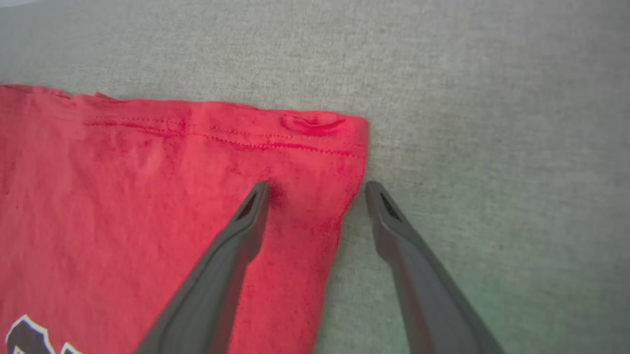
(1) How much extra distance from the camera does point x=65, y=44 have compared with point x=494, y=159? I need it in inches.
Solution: Estimated 3.0 in.
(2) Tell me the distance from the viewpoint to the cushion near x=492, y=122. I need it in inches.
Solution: I'd estimate 4.7 in.
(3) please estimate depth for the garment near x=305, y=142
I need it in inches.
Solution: Its depth is about 4.9 in.
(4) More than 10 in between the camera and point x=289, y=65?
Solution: no
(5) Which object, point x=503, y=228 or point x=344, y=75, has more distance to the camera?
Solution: Point x=344, y=75 is the more distant one.
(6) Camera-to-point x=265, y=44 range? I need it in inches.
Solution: Around 6.0 in.
